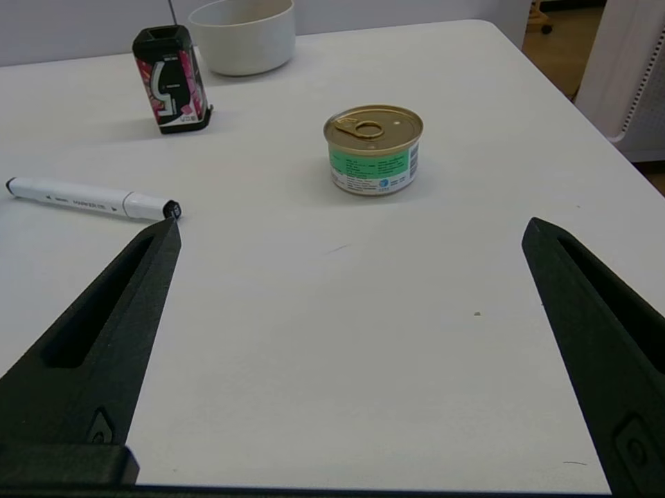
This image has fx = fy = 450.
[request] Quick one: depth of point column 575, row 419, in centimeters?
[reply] 20.0 centimeters
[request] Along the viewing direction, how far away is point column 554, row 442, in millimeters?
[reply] 193 millimeters
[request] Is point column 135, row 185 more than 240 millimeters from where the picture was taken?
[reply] yes
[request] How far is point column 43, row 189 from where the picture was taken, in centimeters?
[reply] 32.6 centimeters
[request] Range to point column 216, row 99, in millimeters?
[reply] 465 millimeters
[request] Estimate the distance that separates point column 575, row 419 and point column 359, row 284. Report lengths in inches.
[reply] 4.9 inches
